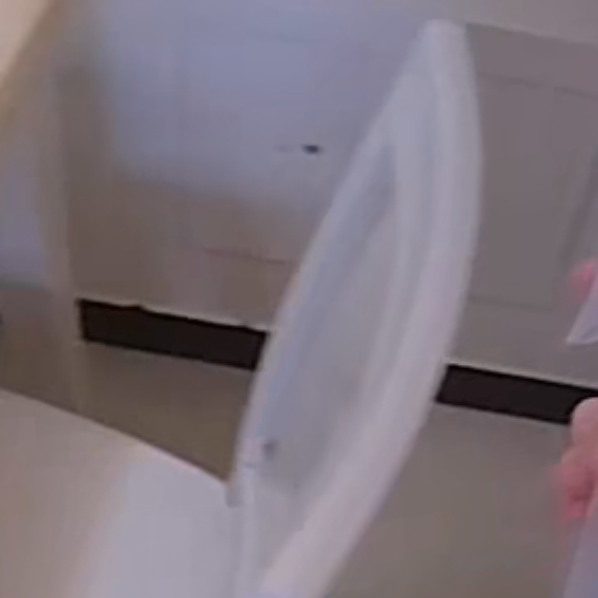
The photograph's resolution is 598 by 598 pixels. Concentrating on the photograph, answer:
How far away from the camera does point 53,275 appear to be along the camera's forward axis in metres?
1.446

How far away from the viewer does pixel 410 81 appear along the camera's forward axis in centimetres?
78.1

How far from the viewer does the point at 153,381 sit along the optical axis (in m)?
1.543

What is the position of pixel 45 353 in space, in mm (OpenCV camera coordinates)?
(-290, 63, 1459)

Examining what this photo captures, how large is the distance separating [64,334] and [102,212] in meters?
0.149

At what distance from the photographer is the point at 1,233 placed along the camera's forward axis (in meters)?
1.377

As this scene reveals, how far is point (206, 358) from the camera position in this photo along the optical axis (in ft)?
5.154

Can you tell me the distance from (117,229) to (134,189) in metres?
0.052

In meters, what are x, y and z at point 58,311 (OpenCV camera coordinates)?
(-0.276, 0.014, 1.457)

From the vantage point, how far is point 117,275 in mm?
1491

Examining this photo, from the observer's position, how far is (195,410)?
1.567 metres

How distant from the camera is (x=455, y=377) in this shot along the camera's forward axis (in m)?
0.786

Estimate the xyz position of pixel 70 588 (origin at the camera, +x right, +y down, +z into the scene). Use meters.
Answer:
(-0.191, 0.243, 1.065)

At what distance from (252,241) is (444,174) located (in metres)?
0.904

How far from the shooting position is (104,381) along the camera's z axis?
151.0 cm

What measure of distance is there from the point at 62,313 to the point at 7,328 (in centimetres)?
6.8
